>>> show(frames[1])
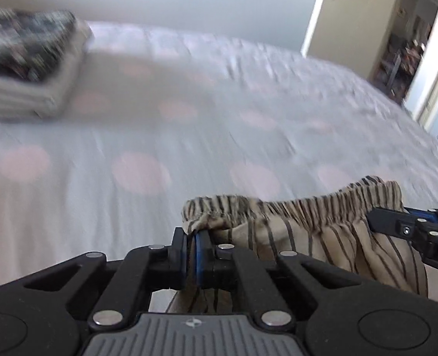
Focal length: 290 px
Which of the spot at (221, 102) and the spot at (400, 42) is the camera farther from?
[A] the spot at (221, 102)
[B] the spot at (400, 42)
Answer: B
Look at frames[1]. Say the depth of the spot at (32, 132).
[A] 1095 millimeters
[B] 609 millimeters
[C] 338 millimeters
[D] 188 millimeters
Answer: C
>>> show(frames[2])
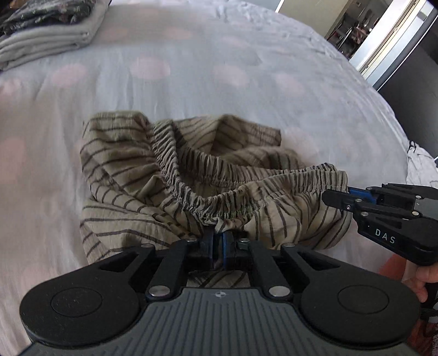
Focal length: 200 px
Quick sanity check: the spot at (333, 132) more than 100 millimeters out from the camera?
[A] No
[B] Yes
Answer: B
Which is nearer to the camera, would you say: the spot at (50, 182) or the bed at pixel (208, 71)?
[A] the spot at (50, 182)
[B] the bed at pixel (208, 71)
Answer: A
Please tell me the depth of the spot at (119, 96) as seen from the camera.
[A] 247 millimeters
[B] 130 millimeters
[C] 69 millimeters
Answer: A
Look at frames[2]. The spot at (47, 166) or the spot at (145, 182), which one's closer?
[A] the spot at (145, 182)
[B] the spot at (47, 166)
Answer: A
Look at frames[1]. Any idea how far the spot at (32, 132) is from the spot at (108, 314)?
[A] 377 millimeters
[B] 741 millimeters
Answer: A
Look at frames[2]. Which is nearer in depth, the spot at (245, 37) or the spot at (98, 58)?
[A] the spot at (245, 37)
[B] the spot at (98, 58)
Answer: B
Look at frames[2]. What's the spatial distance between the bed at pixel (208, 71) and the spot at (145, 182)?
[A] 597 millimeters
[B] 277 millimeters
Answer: B
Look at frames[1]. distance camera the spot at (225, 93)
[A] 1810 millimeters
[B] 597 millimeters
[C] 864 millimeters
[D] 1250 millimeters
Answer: B
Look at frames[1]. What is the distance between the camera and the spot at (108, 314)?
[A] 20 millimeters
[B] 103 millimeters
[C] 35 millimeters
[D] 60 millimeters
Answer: D
